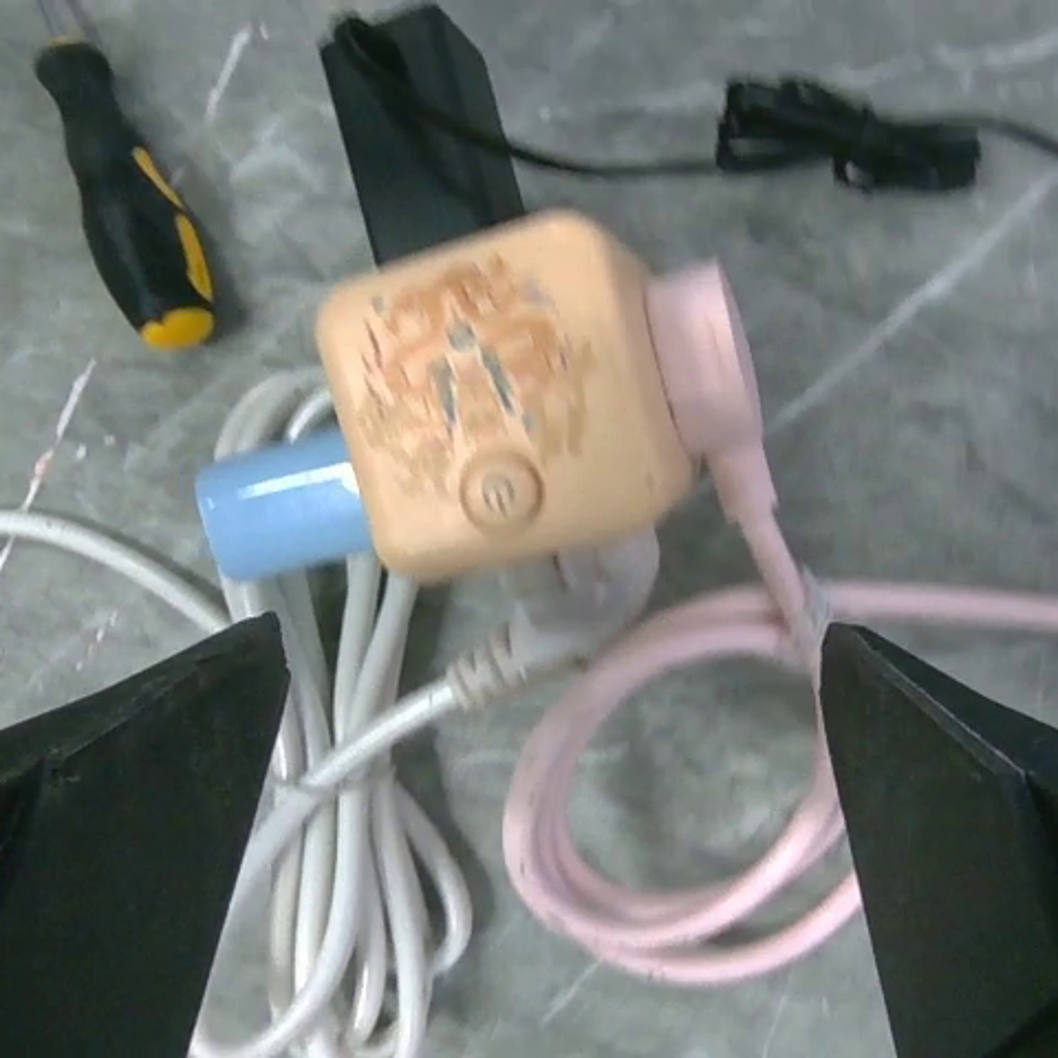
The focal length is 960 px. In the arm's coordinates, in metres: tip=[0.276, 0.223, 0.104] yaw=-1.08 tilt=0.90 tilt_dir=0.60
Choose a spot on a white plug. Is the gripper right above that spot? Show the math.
White plug: at (598, 583)
Spot straight below the gripper: (601, 617)
Gap right in the picture ≈ -0.001 m
Gap up in the picture ≈ 0.007 m
Picture right, in the arm's axes = (cos(yaw), sin(yaw)) = (cos(-1.08), sin(-1.08)) = (0.471, -0.882)
Picture up, in the arm's axes = (-sin(yaw), cos(yaw)) = (0.882, 0.471)
Move = gap right * picture right + gap up * picture up = -0.001 * (0.471, -0.882) + 0.007 * (0.882, 0.471) = (0.006, 0.004) m
Target = tip + move = (0.276, 0.223) + (0.006, 0.004) = (0.282, 0.227) m
Distance to move = sqrt(0.006^2 + 0.004^2) = 0.007 m
Lined up (within 0.02 m)? 0.007 < 0.02, so yes
